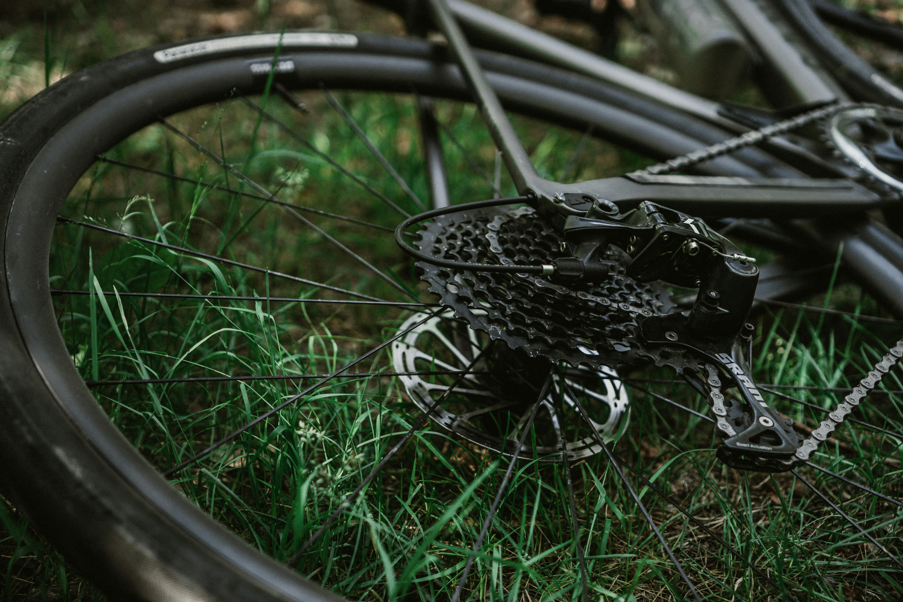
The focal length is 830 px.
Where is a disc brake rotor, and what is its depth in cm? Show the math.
Location: (504, 393)
Edge pixels: (392, 351), (618, 432)
Span in the image = sqrt((618 - 392)^2 + (432 - 351)^2) = 240 px
Physical span: about 16.4 cm
Depth = focal length * physical span / span in the image = 830 * 16.4 / 240 = 56.7 cm
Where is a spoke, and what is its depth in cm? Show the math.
Location: (273, 377)
Edge pixels: (85, 381), (486, 374)
Span in the image = sqrt((486 - 85)^2 + (381 - 374)^2) = 401 px
Physical span: about 22.3 cm
Depth = focal length * physical span / span in the image = 830 * 22.3 / 401 = 46.2 cm
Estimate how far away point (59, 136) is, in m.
0.509
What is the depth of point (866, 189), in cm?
61.6
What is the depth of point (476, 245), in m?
0.521
